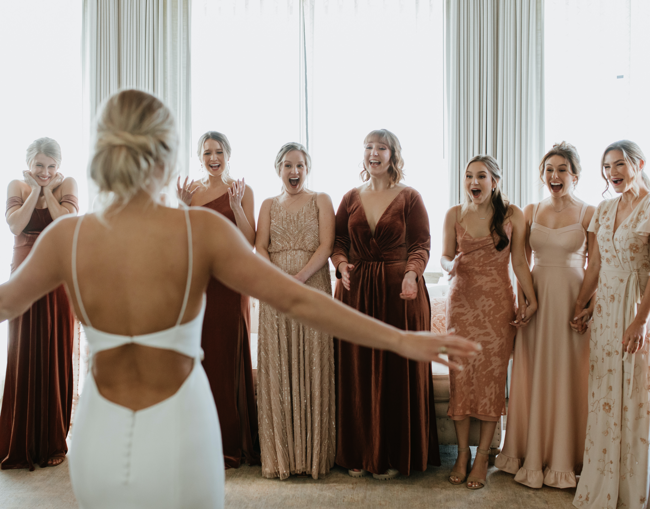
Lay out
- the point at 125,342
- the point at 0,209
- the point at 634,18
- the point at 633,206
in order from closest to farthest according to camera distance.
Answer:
the point at 125,342, the point at 633,206, the point at 634,18, the point at 0,209

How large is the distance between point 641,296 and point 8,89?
5196 mm

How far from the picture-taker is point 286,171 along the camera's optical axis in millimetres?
2971

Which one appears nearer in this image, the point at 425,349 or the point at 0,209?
the point at 425,349

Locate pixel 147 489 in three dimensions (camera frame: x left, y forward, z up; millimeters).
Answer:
(325, 991, -430)

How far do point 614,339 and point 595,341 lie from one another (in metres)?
0.10

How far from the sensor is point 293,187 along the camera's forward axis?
118 inches

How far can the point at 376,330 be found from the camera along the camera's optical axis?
3.33ft

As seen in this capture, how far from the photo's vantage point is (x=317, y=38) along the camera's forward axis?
15.7 feet

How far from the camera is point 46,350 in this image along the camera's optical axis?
9.99ft

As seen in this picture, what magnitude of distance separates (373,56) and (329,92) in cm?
48

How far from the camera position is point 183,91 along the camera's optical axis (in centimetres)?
486

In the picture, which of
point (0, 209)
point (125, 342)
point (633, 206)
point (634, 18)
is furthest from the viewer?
point (0, 209)

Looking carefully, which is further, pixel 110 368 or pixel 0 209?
pixel 0 209

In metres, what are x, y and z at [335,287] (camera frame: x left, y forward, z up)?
(-0.06, 3.02, -0.19)

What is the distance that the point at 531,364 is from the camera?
282cm

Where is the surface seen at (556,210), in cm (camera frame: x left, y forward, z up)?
(-120, 282, 23)

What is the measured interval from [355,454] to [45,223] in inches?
84.9

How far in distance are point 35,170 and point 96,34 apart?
7.85 ft

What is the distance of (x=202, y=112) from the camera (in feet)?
16.1

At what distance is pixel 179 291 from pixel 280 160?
2.09 m

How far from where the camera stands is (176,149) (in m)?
1.02

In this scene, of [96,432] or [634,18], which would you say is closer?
[96,432]
